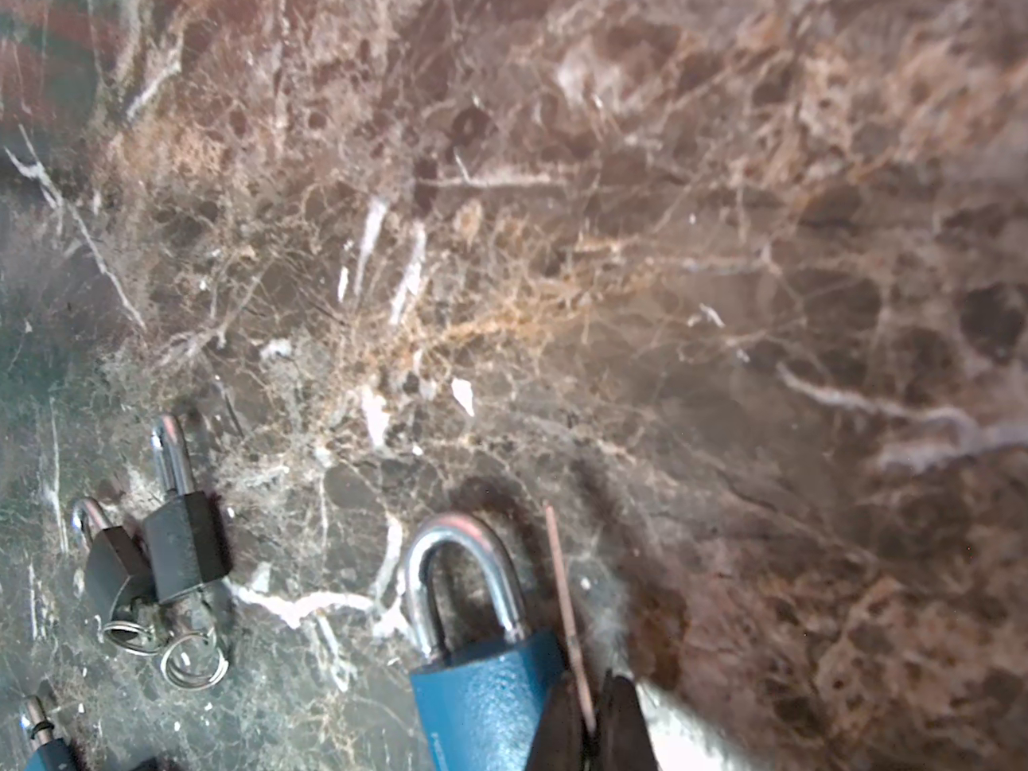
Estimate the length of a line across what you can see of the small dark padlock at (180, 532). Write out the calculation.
Actual span ≈ 5.8 cm
Edge pixels: (155, 427), (195, 590)
Span in pixels = √((195 − 155)² + (590 − 427)²) = 168 px
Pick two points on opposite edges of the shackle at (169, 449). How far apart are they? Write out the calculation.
Actual span ≈ 2.6 cm
Edge pixels: (161, 416), (180, 495)
Span in pixels = √((180 − 161)² + (495 − 416)²) = 81 px
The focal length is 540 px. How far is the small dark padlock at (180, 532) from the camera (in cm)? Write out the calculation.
Distance = focal length × actual span ÷ span in pixels = 540 × 5.8 ÷ 168 = 18.6 cm
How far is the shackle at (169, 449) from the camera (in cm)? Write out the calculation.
Distance = focal length × actual span ÷ span in pixels = 540 × 2.6 ÷ 81 = 17.3 cm
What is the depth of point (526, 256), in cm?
11.2
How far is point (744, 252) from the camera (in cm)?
8.9
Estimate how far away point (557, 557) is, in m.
0.11
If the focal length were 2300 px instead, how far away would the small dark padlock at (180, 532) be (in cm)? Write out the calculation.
Distance = focal length × actual span ÷ span in pixels = 2300 × 5.8 ÷ 168 = 79.4 cm
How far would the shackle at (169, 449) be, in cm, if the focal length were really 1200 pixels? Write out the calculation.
Distance = focal length × actual span ÷ span in pixels = 1200 × 2.6 ÷ 81 = 38.5 cm
